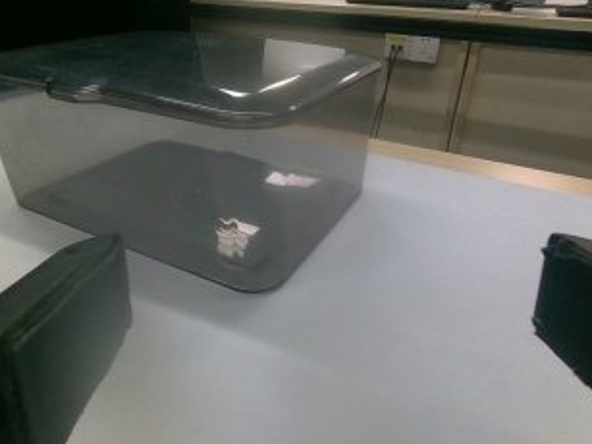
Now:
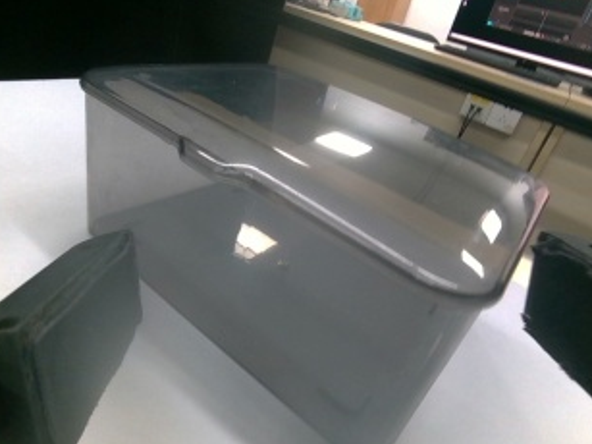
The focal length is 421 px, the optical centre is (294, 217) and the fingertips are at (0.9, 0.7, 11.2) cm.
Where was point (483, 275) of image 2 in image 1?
[279, 102]
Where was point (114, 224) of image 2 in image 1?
[43, 196]
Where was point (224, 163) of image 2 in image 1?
[79, 88]
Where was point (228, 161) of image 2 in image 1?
[82, 85]
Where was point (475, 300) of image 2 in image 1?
[271, 120]
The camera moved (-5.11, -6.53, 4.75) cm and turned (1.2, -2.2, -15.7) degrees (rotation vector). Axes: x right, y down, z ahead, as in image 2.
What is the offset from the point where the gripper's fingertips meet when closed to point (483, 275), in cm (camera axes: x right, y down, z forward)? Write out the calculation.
Same point in image 1: (279, 102)
Lens distortion: small
Corrected for the turn = (279, 102) rotated by (-1.2, 2.2, 15.7) degrees = (325, 114)
Disparity in y = 114 - 275 = -161 px
Pixels from centre = 114 - 217 = -103 px
Depth = (focal length * move down - pixels from centre * move ahead) / disparity = (421 * (-6.53) - (-103) * 4.75) / (-161) = (-2749.13 - (-489.25)) / (-161) = -2259.88 / (-161) = 14.0 cm
Right of the camera = (x - centre x) * depth / focal length = (483 - 294) * 14.0 / 421 = 6.3 cm
Down from the camera = (y - centre y) * depth / focal length = (275 - 217) * 14.0 / 421 = 1.9 cm
Offset = (right, down, depth) - fingertips = (6.3, 1.9, 14.0) - (0.9, 0.7, 11.2) = (5.4, 1.2, 2.8) cm
If I closed now, would that point be between the fingertips? no
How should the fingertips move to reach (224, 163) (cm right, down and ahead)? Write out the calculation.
Same point in image 1: (79, 88)
Lens distortion: small
Corrected for the turn = (79, 88) rotated by (-1.2, 2.2, 15.7) degrees = (141, 50)
Disparity in y = 50 - 163 = -113 px
Pixels from centre = 50 - 217 = -167 px
Depth = (focal length * move down - pixels from centre * move ahead) / disparity = (421 * (-6.53) - (-167) * 4.75) / (-113) = (-2749.13 - (-793.25)) / (-113) = -1955.88 / (-113) = 17.3 cm
Right of the camera = (x - centre x) * depth / focal length = (224 - 294) * 17.3 / 421 = -2.9 cm
Down from the camera = (y - centre y) * depth / focal length = (163 - 217) * 17.3 / 421 = -2.2 cm
Offset = (right, down, depth) - fingertips = (-2.9, -2.2, 17.3) - (0.9, 0.7, 11.2) = (-3.8, -2.9, 6.1) cm
If I closed now, would that point be between the fingertips? no
